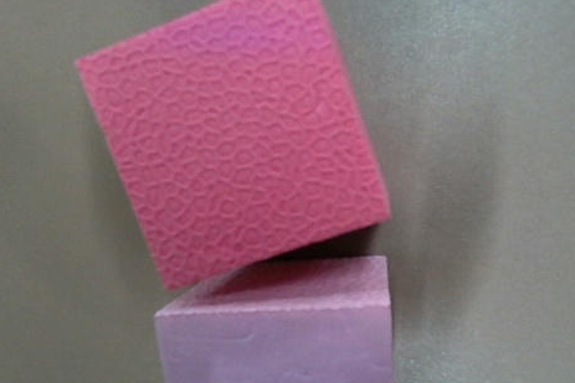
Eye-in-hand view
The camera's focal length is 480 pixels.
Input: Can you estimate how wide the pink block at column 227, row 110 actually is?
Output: Approximately 5.9 centimeters.
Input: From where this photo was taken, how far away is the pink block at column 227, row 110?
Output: Approximately 11.2 centimeters.
